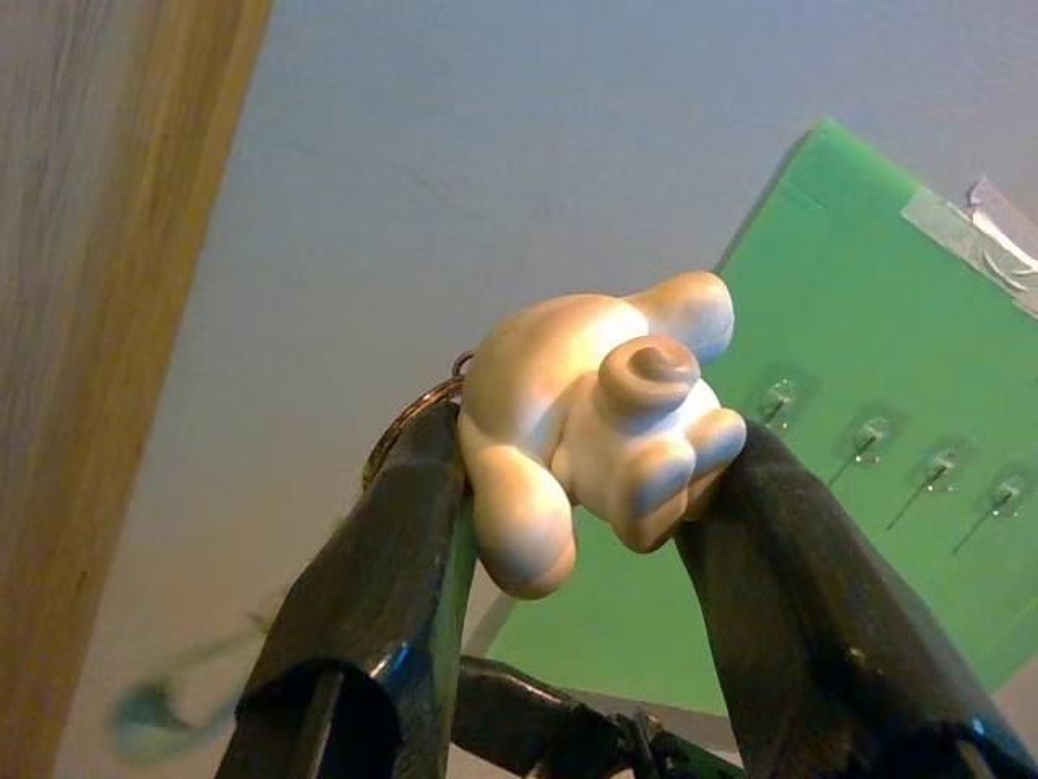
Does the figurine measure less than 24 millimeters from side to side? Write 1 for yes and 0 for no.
0
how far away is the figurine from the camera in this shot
81 millimeters
